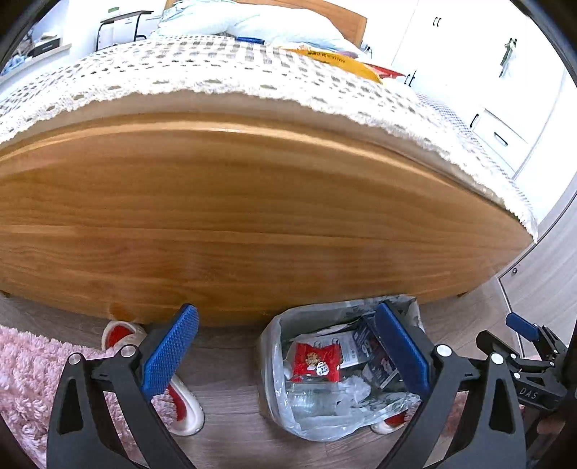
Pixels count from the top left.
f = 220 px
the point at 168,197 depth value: 12.2 centimetres
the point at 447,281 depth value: 36.0 centimetres
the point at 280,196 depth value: 13.9 centimetres
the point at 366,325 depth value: 34.3 centimetres
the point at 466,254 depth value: 27.2 centimetres
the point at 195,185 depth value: 12.1 centimetres
